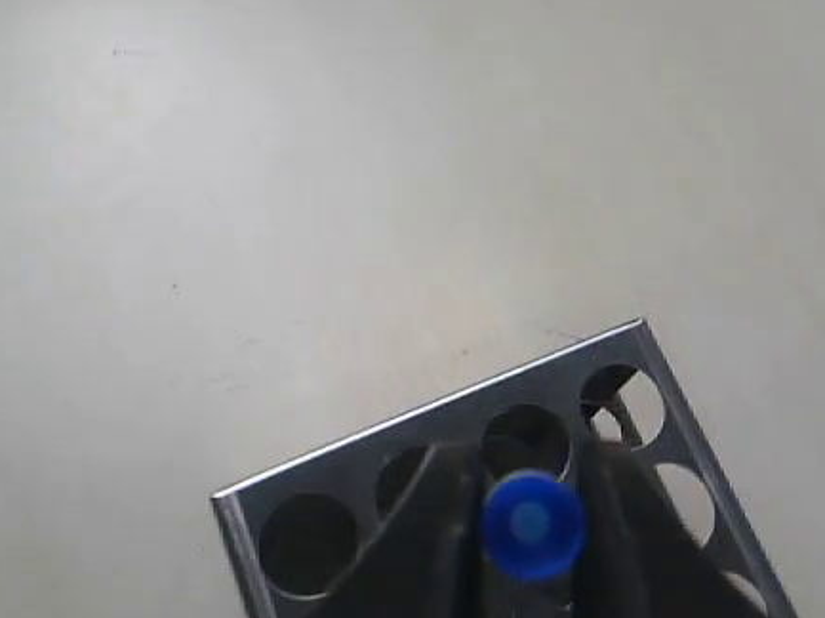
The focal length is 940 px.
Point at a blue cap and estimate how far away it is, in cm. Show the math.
Location: (532, 523)
Opposite edges: (534, 472), (534, 580)
Size in pixels = 580 - 472 = 108 px
True size ≈ 1.3 cm
Depth = focal length × true size / size in pixels = 940 × 1.3 / 108 = 11.3 cm
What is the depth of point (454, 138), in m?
0.357
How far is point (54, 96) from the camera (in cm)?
33.5
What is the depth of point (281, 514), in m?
0.205
